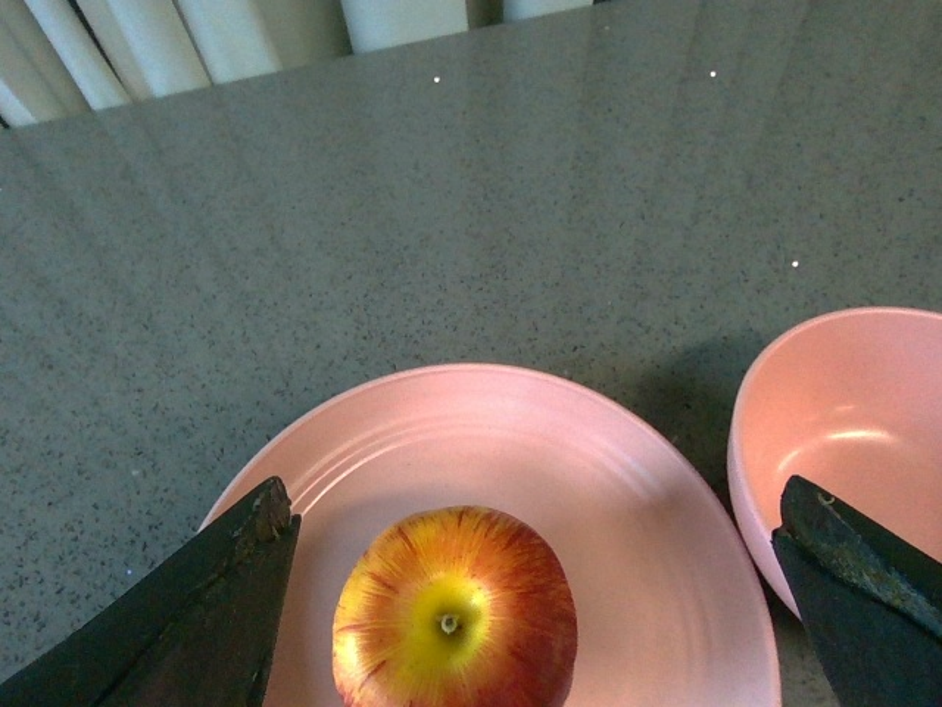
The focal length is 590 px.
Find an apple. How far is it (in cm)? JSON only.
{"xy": [457, 614], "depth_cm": 15.2}
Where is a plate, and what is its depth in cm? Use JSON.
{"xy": [524, 442], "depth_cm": 24.2}
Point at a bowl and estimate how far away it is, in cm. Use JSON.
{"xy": [839, 404], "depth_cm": 24.1}
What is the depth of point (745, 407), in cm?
19.7
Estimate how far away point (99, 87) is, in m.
0.420
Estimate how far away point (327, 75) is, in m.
0.445
